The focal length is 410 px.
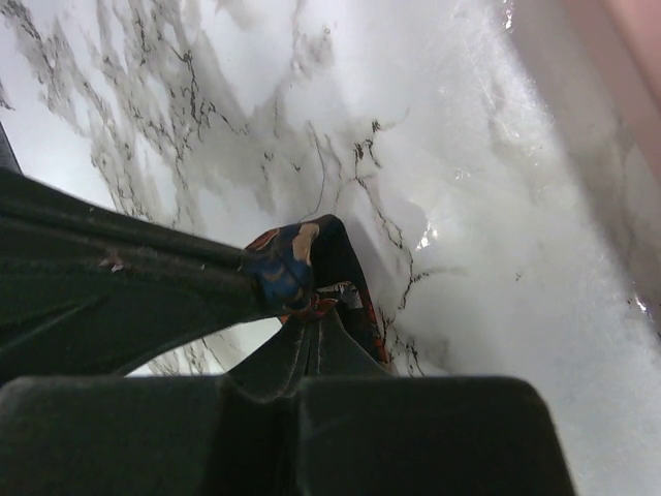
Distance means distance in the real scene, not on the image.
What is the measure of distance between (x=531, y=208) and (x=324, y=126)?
75 mm

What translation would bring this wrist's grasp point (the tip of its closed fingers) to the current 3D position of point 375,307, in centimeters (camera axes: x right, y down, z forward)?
(2.2, 0.2, 0.1)

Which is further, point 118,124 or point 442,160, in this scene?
point 118,124

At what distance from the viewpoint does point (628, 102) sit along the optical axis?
0.10 metres

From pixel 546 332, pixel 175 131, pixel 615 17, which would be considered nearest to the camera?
pixel 615 17

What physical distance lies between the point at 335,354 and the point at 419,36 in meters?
0.10

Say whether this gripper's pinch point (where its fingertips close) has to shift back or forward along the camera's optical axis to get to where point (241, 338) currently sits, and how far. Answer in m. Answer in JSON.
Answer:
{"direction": "forward", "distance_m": 0.038}

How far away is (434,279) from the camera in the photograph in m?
0.14

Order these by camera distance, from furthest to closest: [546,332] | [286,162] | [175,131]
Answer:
[175,131]
[286,162]
[546,332]

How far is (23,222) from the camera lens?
0.07m

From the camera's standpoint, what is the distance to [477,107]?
4.76 inches

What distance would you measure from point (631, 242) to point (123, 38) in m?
0.22

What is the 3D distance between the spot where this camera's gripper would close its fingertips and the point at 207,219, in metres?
0.07

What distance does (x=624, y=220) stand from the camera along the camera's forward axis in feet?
0.36

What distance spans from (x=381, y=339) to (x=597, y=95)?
101 millimetres

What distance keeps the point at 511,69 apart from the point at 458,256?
0.06 meters

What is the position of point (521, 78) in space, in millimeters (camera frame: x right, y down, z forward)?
(53, -49, 114)

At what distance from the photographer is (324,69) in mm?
142

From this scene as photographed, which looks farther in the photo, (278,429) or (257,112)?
(257,112)

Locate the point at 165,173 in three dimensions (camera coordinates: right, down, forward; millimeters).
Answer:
(-79, -36, 190)

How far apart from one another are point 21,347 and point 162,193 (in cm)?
12.2

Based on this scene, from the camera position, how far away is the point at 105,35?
0.19 m

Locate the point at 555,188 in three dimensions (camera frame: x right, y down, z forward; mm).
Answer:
(63, -18, 115)

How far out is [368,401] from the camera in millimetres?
32

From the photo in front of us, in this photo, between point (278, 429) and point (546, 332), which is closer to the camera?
point (278, 429)

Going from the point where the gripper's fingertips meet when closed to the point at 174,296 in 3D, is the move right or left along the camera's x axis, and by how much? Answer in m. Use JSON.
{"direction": "left", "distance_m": 0.029}

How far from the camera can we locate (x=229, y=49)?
160 millimetres
